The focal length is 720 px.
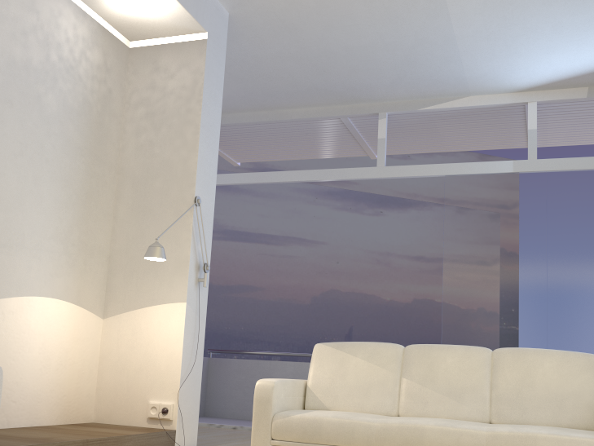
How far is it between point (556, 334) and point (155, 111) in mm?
4243

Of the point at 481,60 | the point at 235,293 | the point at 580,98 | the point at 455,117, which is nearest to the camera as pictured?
the point at 481,60

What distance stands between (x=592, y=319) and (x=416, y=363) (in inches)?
113

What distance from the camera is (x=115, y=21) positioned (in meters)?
5.69

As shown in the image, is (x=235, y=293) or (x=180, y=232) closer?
(x=180, y=232)

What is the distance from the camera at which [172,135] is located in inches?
224

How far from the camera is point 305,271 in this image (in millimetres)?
12611

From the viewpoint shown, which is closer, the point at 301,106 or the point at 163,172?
the point at 163,172

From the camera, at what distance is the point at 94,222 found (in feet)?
18.0

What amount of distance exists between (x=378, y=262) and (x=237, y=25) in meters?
7.48

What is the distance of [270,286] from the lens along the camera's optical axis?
1233cm

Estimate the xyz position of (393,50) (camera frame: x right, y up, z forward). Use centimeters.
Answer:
(88, 158, 670)

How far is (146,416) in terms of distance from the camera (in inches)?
206

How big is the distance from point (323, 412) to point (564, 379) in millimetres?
1489

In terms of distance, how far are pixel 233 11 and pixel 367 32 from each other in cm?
118

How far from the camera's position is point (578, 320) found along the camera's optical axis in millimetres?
6858

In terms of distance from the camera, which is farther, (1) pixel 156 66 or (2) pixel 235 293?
(2) pixel 235 293

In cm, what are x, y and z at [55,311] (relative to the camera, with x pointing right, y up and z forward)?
(-169, -62, 499)

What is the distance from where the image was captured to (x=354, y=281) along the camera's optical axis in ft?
42.4

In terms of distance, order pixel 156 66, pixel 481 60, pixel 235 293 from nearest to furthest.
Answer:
pixel 156 66 < pixel 481 60 < pixel 235 293

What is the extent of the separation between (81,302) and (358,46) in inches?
132

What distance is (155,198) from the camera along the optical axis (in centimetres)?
561

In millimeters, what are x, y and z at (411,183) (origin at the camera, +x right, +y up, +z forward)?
(2244, 776, 14217)
